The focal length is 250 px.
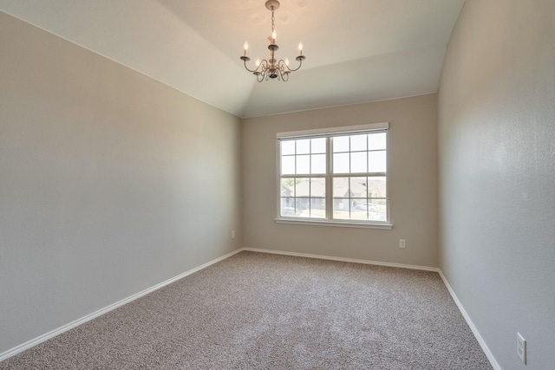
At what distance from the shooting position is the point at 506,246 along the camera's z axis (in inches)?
59.1

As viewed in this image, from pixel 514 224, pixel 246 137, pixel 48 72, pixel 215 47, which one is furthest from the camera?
pixel 246 137

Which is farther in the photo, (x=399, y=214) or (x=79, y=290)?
(x=399, y=214)

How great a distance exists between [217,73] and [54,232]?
2483 millimetres

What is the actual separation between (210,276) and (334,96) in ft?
10.3

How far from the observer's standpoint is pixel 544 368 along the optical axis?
114 cm

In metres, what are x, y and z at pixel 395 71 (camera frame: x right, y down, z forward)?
(1.53, -1.47, 3.27)

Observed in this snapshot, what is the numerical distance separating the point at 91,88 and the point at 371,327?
329 cm

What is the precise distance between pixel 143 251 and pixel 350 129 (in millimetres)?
3252

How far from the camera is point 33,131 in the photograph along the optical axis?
196 cm

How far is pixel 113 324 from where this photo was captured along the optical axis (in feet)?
7.24

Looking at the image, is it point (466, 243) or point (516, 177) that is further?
point (466, 243)

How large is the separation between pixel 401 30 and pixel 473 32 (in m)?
0.78

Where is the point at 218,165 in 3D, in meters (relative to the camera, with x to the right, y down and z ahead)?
(-0.95, -0.32, 4.05)

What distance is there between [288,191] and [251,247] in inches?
48.0

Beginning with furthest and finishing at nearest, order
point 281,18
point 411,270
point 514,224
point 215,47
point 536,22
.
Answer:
point 411,270, point 215,47, point 281,18, point 514,224, point 536,22

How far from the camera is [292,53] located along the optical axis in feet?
10.1

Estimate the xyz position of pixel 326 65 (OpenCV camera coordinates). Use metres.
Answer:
(0.65, -1.58, 3.34)

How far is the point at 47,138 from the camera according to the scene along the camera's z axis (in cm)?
204

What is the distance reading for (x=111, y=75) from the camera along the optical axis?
8.19 ft

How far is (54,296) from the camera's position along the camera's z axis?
2070mm

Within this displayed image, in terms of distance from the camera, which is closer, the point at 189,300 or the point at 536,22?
the point at 536,22

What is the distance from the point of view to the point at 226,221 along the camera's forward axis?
4242mm
